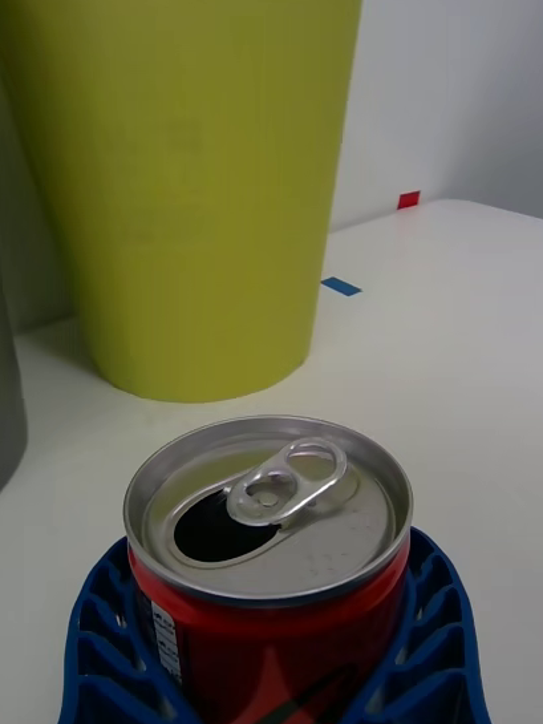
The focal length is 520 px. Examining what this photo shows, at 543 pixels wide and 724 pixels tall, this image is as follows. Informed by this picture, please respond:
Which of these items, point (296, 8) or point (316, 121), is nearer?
point (296, 8)

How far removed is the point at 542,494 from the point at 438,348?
0.462 feet

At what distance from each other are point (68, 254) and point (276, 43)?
0.509ft

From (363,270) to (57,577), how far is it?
14.82 inches

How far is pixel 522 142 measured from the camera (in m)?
0.758

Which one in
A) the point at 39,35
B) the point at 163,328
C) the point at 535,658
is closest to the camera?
the point at 535,658

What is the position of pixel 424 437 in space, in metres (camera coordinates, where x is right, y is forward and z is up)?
(0.085, 0.290, -0.042)

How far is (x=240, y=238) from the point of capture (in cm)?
26.4

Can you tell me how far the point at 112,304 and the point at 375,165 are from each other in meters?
0.414

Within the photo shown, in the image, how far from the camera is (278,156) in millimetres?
248

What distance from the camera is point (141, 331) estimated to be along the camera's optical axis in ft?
0.963

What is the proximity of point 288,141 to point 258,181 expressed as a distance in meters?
0.024

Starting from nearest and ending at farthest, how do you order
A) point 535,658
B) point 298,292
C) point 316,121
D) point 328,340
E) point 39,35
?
1. point 535,658
2. point 39,35
3. point 316,121
4. point 298,292
5. point 328,340

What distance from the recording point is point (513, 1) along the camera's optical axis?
602 millimetres

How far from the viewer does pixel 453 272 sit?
0.488 m

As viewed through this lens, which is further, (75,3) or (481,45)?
(481,45)

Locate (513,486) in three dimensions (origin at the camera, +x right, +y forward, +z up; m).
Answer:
(0.120, 0.257, -0.062)

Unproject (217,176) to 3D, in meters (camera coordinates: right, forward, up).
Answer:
(-0.025, 0.240, 0.086)

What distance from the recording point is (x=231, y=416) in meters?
0.309

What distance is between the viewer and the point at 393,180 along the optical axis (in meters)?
0.624

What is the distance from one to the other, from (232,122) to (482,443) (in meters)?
0.208

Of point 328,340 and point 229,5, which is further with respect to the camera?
point 328,340

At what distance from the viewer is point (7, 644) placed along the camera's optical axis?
19.3 centimetres
